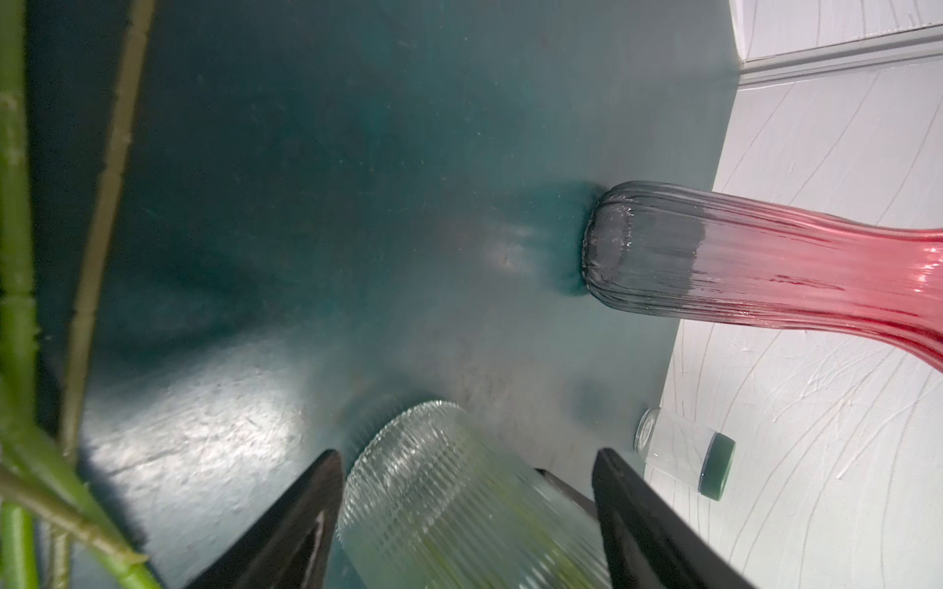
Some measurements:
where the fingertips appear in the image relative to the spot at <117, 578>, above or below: Above.
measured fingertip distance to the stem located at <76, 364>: 109 millimetres.
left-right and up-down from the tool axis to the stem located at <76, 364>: 105 millimetres left, 30 millimetres up.
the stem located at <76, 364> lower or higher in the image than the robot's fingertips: Higher.
